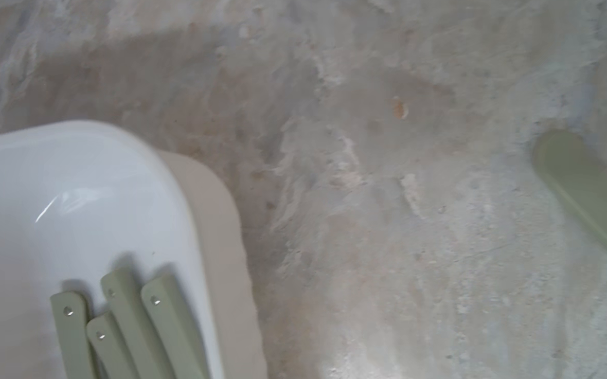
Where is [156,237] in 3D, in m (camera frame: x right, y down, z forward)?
(-0.088, 0.028, 0.229)

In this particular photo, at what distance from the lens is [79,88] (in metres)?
0.238

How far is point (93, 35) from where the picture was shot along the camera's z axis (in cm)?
23.3

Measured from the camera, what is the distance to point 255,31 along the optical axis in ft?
0.666

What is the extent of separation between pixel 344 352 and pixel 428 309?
0.055 meters

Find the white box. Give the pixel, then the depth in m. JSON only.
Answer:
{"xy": [6, 184], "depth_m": 0.214}

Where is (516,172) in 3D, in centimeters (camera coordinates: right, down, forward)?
(11.1, -0.8, 16.6)

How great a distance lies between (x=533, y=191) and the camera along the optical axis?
0.537 ft

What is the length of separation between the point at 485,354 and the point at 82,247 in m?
0.256

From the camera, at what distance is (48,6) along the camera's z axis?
0.240 meters

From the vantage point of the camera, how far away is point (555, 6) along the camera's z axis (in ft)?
0.515

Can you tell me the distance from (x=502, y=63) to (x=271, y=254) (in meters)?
0.158

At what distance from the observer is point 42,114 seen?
247mm

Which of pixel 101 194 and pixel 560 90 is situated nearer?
pixel 560 90

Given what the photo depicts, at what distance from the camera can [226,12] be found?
0.207 metres

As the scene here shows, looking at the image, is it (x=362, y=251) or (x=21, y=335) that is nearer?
(x=362, y=251)

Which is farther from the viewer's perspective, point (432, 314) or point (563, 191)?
point (432, 314)

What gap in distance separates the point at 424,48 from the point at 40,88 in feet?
0.769
